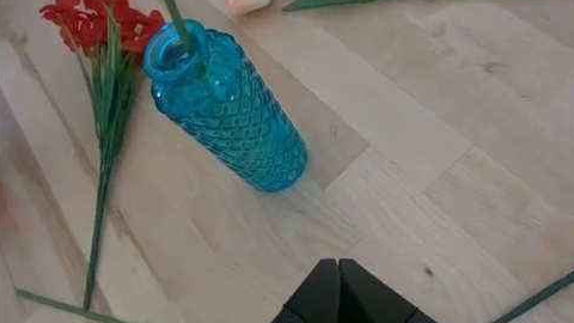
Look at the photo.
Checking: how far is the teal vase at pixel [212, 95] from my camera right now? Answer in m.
0.19
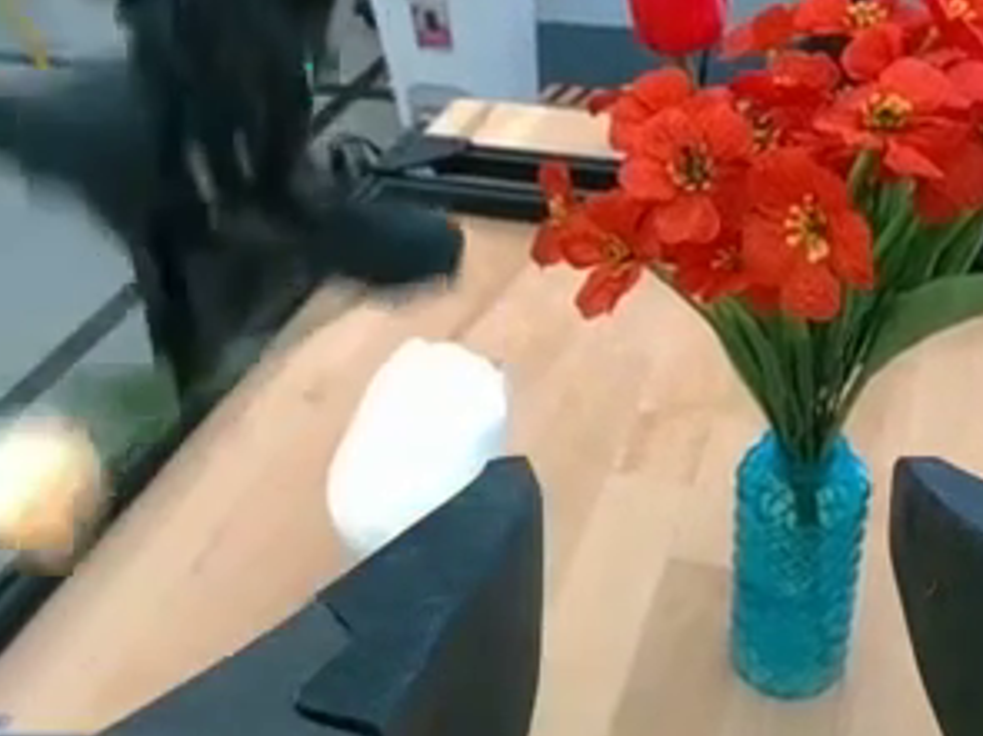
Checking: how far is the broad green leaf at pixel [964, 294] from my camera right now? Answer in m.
0.32
